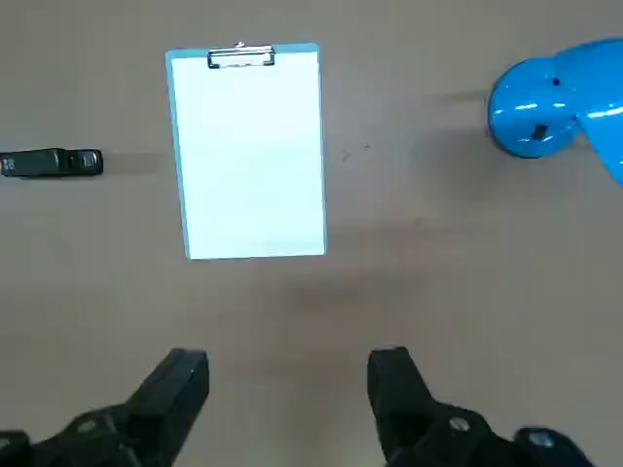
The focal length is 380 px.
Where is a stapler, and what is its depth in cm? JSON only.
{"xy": [52, 161], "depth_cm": 49.8}
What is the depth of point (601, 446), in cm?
64.3
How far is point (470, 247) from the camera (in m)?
0.58
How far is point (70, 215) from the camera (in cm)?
58.2
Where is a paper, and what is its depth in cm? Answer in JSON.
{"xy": [248, 157], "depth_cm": 56.0}
